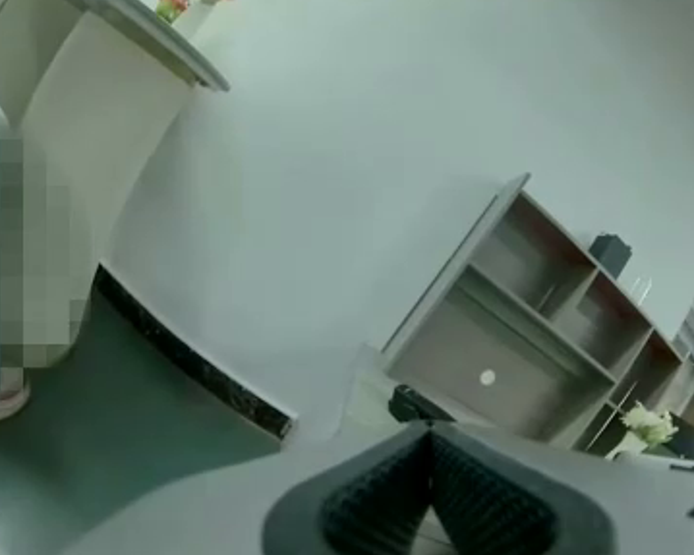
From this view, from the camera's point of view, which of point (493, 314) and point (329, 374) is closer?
point (493, 314)

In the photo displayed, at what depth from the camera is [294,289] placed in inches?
33.19

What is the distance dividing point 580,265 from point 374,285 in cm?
60.1

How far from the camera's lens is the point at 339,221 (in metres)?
0.807

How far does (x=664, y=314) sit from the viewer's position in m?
0.671

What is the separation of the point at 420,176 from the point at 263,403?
0.818 metres

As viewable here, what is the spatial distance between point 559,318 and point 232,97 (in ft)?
3.740

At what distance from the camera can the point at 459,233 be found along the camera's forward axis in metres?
0.762

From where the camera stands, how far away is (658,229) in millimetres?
651

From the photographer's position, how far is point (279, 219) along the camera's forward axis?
2.728 feet

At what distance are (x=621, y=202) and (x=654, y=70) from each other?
64.7 cm

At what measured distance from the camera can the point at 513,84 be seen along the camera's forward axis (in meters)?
0.697

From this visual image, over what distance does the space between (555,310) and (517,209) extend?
12.04 inches

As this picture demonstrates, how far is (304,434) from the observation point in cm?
88.4

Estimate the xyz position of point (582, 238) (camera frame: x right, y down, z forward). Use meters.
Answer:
(0.723, -0.128, 0.706)

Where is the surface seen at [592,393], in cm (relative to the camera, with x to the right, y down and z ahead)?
(73.8, 37.6, 65.4)

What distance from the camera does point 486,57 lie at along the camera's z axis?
2.307ft

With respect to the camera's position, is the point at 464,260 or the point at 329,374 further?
the point at 329,374

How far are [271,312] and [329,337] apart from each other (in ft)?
0.594

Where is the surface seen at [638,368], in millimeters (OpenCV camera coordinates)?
(1034, 348, 688)

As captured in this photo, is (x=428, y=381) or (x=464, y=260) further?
(x=428, y=381)
